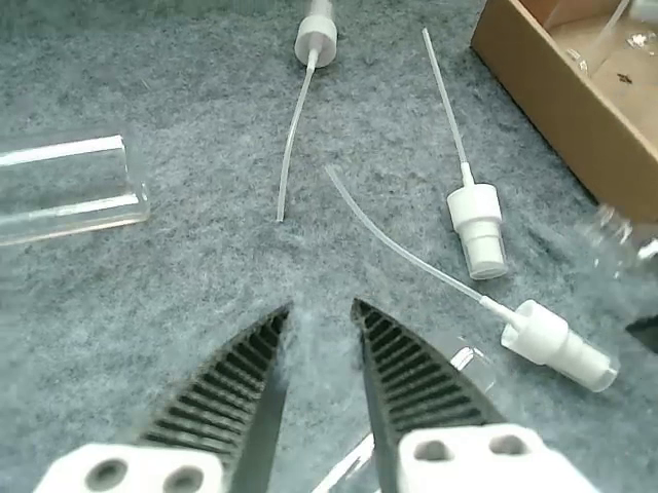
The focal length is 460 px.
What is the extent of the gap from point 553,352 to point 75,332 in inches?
7.56

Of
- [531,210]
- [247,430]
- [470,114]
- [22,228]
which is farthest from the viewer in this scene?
[470,114]

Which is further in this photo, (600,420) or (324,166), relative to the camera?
(324,166)

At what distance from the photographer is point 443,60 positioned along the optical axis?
282 millimetres

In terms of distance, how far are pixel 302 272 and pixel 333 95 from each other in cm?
11.0

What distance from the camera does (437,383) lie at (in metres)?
0.095

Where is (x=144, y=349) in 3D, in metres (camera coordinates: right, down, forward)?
(-0.074, 0.041, 0.186)

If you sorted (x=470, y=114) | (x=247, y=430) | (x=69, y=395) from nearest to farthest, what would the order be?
(x=247, y=430) < (x=69, y=395) < (x=470, y=114)

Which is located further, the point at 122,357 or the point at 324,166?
the point at 324,166

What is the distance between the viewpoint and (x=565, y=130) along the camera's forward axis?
0.802 feet

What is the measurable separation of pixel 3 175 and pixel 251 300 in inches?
5.12

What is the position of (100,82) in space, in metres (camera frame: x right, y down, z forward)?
(-0.120, -0.086, 0.244)

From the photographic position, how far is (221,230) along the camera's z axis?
21.3 centimetres

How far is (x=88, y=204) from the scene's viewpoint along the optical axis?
0.212 meters

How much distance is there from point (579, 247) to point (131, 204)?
8.52 inches

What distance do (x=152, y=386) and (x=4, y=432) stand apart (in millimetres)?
53

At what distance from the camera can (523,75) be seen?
0.846 ft

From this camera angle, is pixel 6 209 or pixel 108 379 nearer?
pixel 108 379

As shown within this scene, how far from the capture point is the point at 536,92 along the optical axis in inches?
9.99

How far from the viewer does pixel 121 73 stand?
0.249 meters

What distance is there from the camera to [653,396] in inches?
7.85

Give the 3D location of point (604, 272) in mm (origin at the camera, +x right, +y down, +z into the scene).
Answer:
(133, 13, 225)

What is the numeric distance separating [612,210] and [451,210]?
85 millimetres
